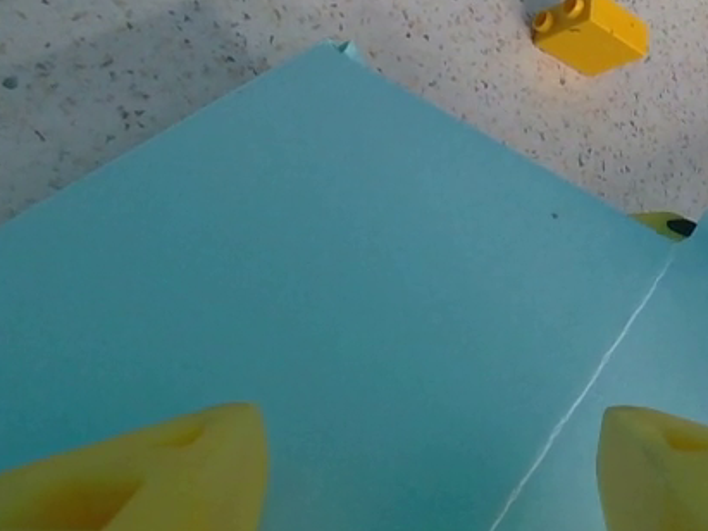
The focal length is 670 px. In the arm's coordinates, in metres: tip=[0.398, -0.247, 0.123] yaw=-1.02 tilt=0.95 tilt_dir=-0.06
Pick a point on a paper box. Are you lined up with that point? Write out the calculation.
Paper box: pixel (319, 297)
Going straight down, the gripper lands at: (346, 427)
Gap right in the image ≈ 0.001 m
Gap up in the image ≈ 0.023 m
Image right, in the arm's axes = (cos(yaw), sin(yaw)) = (cos(-1.02), sin(-1.02)) = (0.523, -0.852)
Image up, in the arm's axes = (-sin(yaw), cos(yaw)) = (0.852, 0.523)
Move = gap right × image right + gap up × image up = 0.001 × (0.523, -0.852) + 0.023 × (0.852, 0.523) = (0.020, 0.011) m
Goal = tip + move = (0.398, -0.247) + (0.020, 0.011) = (0.418, -0.236) m
Length of the move = √(0.020² + 0.011²) = 0.023 m
Lined up (within 0.02 m)? 0.023 ≥ 0.02, so no
